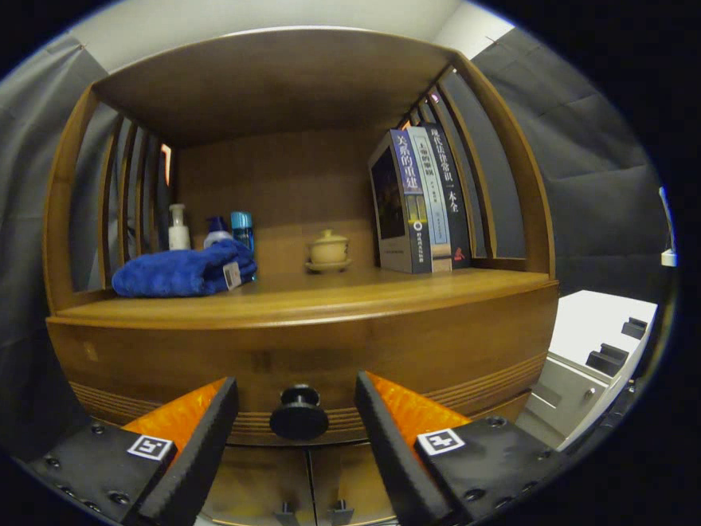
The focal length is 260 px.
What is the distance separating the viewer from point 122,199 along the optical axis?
0.292m

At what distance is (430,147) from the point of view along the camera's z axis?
0.378 metres

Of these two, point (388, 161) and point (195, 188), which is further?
point (195, 188)

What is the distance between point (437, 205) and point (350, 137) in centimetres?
36.2

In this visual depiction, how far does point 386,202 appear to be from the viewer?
1.485 ft

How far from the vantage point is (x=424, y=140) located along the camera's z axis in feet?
1.237

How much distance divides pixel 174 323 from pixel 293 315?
0.099 meters

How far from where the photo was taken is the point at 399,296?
0.217 meters

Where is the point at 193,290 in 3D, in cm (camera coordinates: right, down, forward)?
(-17.5, 3.4, 25.3)

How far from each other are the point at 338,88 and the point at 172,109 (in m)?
0.326

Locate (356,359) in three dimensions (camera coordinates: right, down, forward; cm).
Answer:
(0.7, 8.6, 19.4)

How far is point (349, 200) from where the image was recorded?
0.587 m

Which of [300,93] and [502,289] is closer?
[502,289]

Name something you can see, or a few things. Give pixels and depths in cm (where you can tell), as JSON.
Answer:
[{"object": "countertop", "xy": [306, 302]}, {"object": "small lidded ceramic cup", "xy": [327, 250], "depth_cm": 47.1}, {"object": "folded blue towel", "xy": [182, 272], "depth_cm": 25.8}]

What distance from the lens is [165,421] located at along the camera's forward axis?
0.068m

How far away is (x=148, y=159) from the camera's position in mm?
377

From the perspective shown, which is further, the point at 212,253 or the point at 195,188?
the point at 195,188

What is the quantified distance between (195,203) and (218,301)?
41.6cm
